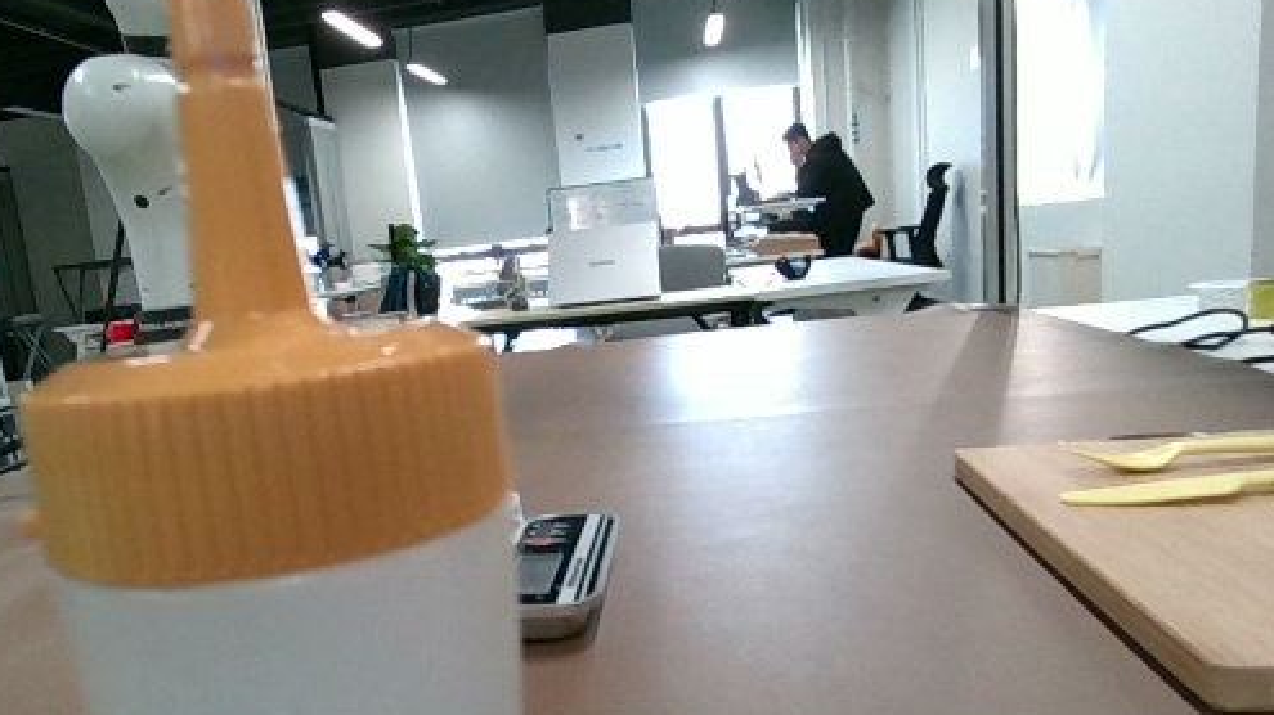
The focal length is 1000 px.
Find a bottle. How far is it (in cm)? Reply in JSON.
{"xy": [276, 525], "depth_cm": 9.1}
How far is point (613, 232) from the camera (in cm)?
291.7
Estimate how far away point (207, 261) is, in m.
0.11
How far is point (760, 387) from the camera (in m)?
1.05
